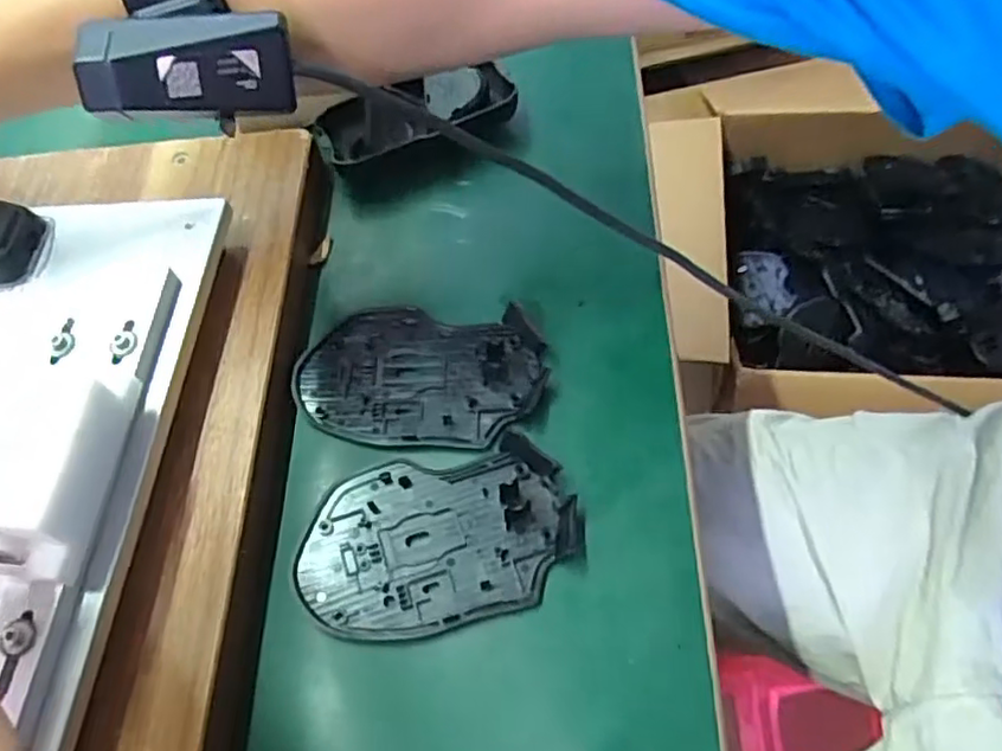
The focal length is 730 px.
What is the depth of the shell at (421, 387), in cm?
34.2
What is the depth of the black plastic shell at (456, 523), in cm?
30.4
